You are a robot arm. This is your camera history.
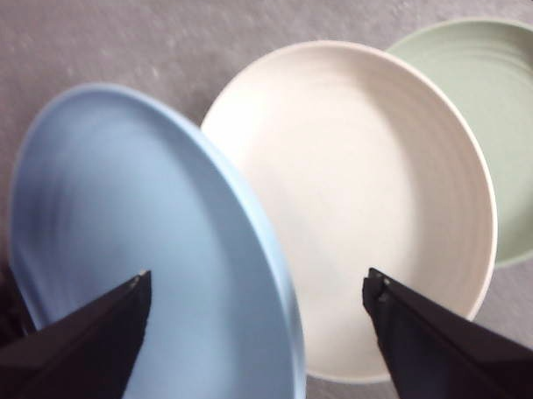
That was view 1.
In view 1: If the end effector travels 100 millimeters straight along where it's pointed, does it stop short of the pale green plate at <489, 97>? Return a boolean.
true
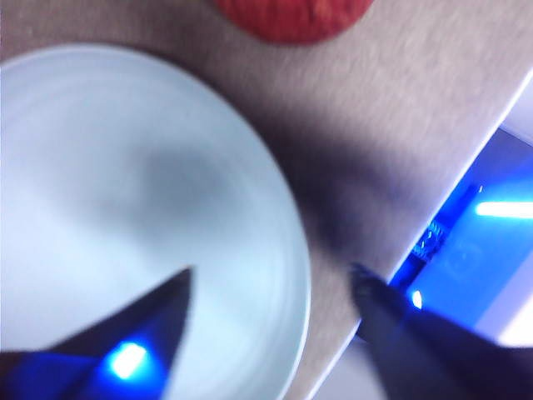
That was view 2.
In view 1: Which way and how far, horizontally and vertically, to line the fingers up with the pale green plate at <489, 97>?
It needs 189 millimeters to the right and 38 millimeters up.
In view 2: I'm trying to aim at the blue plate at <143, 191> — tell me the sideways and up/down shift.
64 millimeters to the left and 11 millimeters up should do it.
